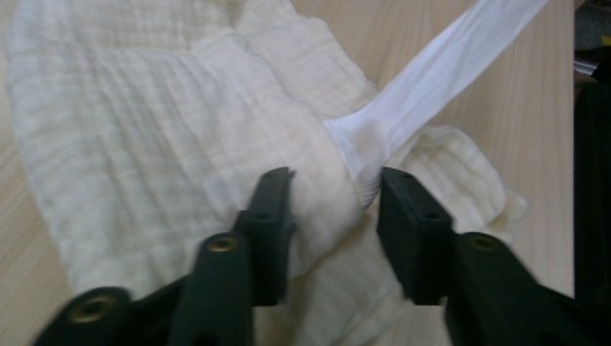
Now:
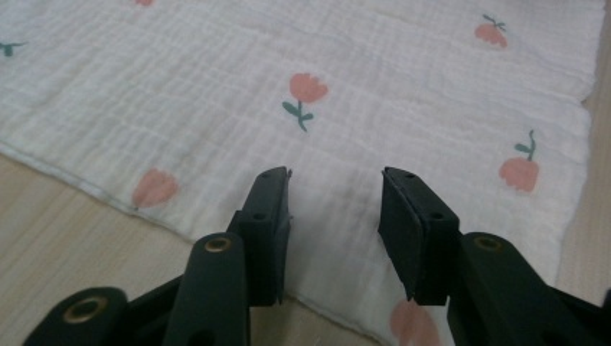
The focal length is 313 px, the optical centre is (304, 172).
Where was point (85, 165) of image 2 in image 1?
out of view
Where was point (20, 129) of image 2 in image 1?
out of view
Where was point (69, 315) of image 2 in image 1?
on the gripper
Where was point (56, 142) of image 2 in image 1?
out of view
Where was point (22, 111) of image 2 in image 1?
out of view
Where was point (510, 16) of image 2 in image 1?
out of view
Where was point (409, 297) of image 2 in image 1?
on the gripper
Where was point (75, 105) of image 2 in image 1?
out of view
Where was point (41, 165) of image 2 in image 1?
out of view
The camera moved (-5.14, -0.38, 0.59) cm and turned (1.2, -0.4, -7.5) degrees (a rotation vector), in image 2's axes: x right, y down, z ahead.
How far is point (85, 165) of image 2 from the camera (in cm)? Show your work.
Match in image 1: out of view, so can't triangulate
Depth by eye ≈ 11.4 cm
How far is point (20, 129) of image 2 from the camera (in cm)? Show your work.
Match in image 1: out of view, so can't triangulate
Depth by eye ≈ 11.9 cm
